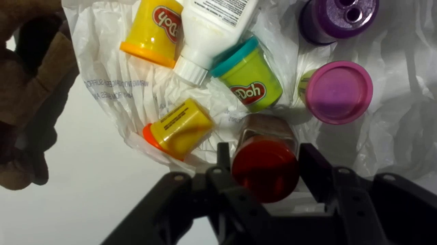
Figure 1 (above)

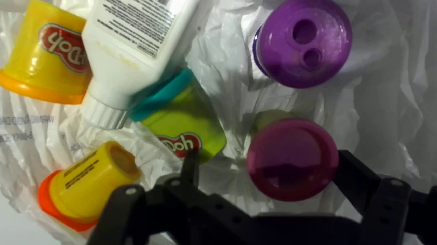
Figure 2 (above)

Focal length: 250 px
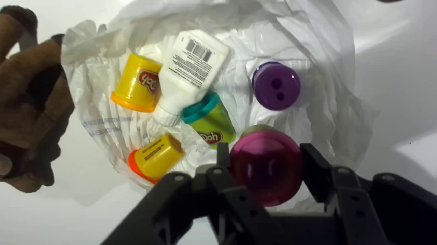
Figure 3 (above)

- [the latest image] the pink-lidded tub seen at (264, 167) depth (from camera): 0.165 metres
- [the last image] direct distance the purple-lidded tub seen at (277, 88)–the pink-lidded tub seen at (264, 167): 0.109 metres
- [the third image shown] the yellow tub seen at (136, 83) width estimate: 0.043 metres
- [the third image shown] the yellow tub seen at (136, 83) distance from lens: 0.275 metres
